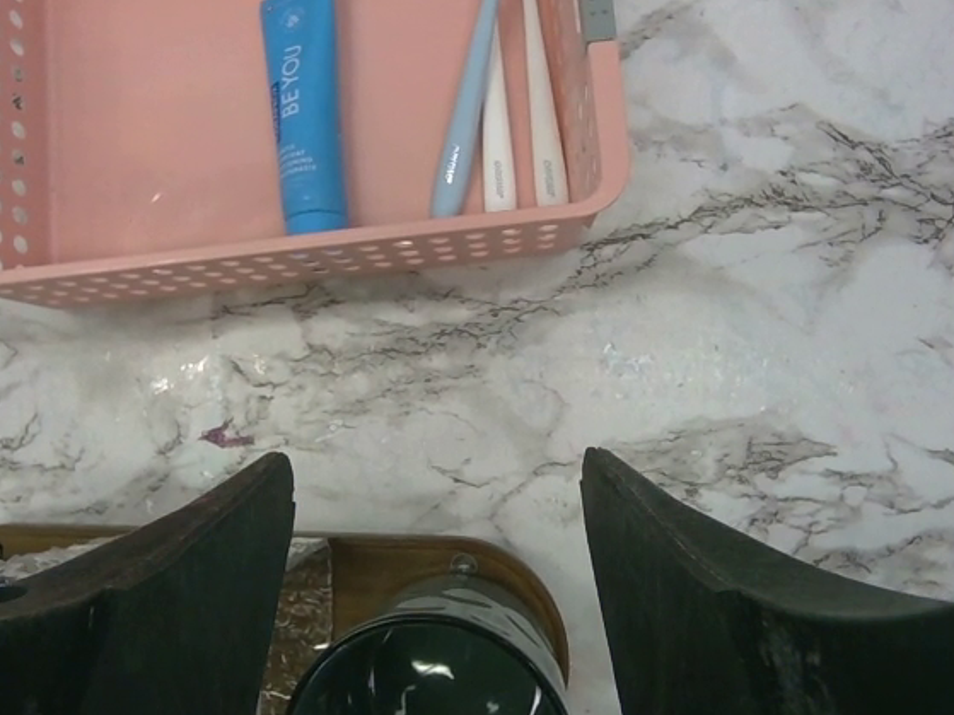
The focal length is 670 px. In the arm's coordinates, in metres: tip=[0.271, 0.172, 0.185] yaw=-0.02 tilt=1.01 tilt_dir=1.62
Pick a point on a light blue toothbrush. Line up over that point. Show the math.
Light blue toothbrush: pixel (459, 152)
Spot straight below the gripper: (493, 470)
Gap right in the image ≈ -0.011 m
Gap up in the image ≈ 0.149 m
Image right, in the arm's axes = (cos(yaw), sin(yaw)) = (cos(-0.02), sin(-0.02)) = (1.000, -0.020)
Image up, in the arm's axes = (-sin(yaw), cos(yaw)) = (0.020, 1.000)
Move = gap right × image right + gap up × image up = -0.011 × (1.000, -0.020) + 0.149 × (0.020, 1.000) = (-0.008, 0.149) m
New position = tip + move = (0.271, 0.172) + (-0.008, 0.149) = (0.263, 0.321) m
Length of the move = √((-0.008)² + 0.149²) = 0.149 m
Lined up to begin with (within 0.02 m)? 0.149 ≥ 0.02, so no
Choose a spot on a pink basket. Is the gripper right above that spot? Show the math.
Pink basket: pixel (113, 180)
Spot straight below the gripper: (493, 470)
Gap right in the image ≈ -0.193 m
Gap up in the image ≈ 0.152 m
Image right, in the arm's axes = (cos(yaw), sin(yaw)) = (cos(-0.02), sin(-0.02)) = (1.000, -0.020)
Image up, in the arm's axes = (-sin(yaw), cos(yaw)) = (0.020, 1.000)
Move = gap right × image right + gap up × image up = -0.193 × (1.000, -0.020) + 0.152 × (0.020, 1.000) = (-0.190, 0.156) m
New position = tip + move = (0.271, 0.172) + (-0.190, 0.156) = (0.081, 0.328) m
Length of the move = √((-0.190)² + 0.156²) = 0.246 m
Lined up (within 0.02 m)? 0.246 ≥ 0.02, so no
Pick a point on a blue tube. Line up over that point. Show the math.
Blue tube: pixel (296, 16)
Spot straight below the gripper: (493, 470)
Gap right in the image ≈ -0.089 m
Gap up in the image ≈ 0.221 m
Image right, in the arm's axes = (cos(yaw), sin(yaw)) = (cos(-0.02), sin(-0.02)) = (1.000, -0.020)
Image up, in the arm's axes = (-sin(yaw), cos(yaw)) = (0.020, 1.000)
Move = gap right × image right + gap up × image up = -0.089 × (1.000, -0.020) + 0.221 × (0.020, 1.000) = (-0.085, 0.223) m
New position = tip + move = (0.271, 0.172) + (-0.085, 0.223) = (0.186, 0.395) m
Length of the move = √((-0.085)² + 0.223²) = 0.239 m
Lined up to begin with (within 0.02 m)? 0.239 ≥ 0.02, so no
